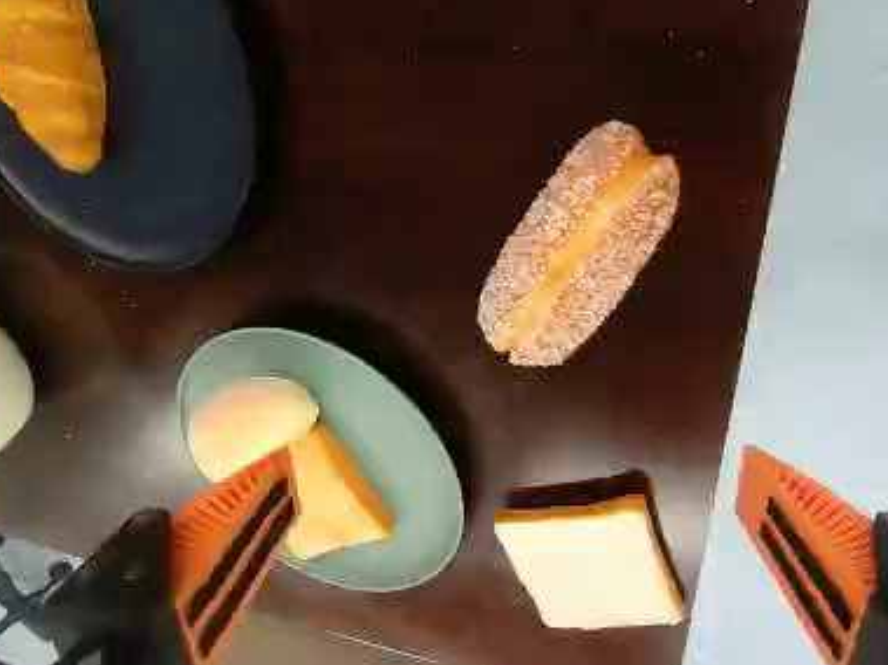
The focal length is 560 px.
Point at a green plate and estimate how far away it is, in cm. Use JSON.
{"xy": [378, 422], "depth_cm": 40.7}
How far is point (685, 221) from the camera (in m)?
0.29
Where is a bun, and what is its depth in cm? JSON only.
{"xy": [596, 223], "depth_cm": 24.7}
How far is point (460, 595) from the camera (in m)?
0.47
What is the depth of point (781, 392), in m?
1.03
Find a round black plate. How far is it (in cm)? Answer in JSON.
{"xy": [158, 204], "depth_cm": 37.4}
